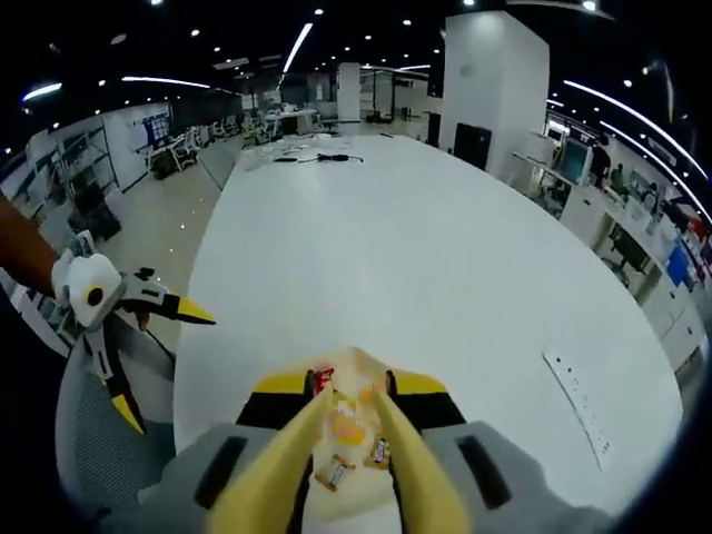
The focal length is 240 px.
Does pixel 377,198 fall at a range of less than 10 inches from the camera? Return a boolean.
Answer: False
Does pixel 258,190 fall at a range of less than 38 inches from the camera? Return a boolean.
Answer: True
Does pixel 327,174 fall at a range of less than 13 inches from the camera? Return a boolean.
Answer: False
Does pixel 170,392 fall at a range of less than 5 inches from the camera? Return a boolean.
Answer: False
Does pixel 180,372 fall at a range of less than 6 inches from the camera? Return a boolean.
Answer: False
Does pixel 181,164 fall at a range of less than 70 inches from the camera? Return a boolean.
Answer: False
